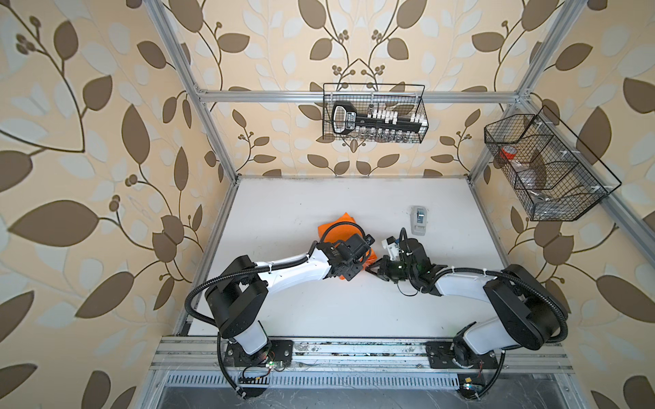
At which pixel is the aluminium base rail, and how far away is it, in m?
(184, 362), 0.742 m
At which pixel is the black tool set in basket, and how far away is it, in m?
(345, 120), 0.861 m
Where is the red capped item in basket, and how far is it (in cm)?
(508, 150), 88.6 cm
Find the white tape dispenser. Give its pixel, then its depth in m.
(418, 213), 1.023 m
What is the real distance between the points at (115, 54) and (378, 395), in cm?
112.1
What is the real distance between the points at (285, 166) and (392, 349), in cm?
87.4
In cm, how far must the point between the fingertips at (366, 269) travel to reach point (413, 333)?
24.4
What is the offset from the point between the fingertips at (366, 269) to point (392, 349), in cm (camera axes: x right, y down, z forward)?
6.7, 21.3, -11.5
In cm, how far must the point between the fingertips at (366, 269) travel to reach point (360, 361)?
27.4
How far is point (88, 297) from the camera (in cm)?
55.6
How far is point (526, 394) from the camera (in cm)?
69.2
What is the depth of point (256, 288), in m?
0.443
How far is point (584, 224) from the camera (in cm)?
70.3
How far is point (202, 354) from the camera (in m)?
0.772
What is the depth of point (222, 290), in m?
0.468
